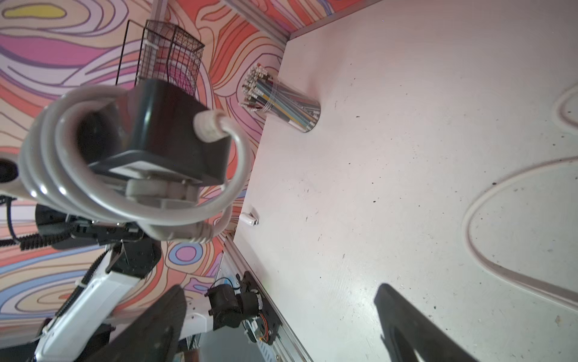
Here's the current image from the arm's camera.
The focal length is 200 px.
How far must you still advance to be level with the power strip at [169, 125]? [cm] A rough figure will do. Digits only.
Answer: 3
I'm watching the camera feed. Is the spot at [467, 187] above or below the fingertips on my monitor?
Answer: above
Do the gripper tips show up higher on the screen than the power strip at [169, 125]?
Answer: no
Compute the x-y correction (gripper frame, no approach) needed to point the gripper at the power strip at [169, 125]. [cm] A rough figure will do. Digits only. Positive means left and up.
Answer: 5, 7
